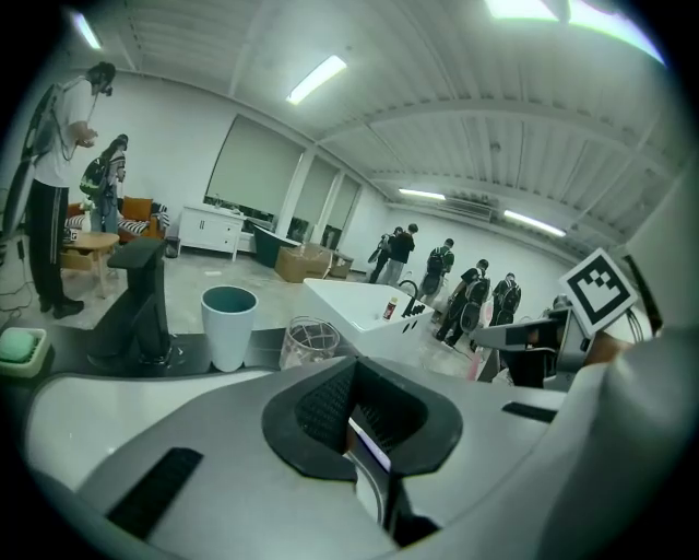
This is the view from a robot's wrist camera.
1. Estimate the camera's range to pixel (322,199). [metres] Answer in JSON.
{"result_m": 3.74}
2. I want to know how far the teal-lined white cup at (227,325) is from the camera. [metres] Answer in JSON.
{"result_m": 0.17}
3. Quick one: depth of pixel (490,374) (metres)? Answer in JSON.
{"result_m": 0.70}
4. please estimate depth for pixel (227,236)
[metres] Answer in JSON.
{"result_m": 2.22}
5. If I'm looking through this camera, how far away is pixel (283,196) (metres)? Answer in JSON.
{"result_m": 3.12}
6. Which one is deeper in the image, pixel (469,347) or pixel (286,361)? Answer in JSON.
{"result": "pixel (469,347)"}
